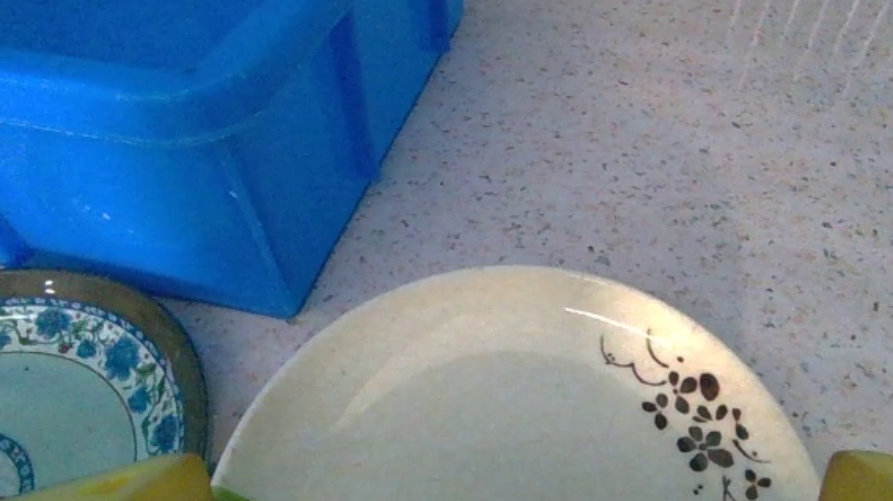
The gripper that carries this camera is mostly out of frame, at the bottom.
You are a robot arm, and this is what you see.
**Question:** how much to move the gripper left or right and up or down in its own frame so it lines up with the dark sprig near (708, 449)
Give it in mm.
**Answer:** 56 right, 54 down

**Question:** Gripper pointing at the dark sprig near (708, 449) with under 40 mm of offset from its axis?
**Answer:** No.

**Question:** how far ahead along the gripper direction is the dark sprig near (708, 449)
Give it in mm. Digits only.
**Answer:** 64

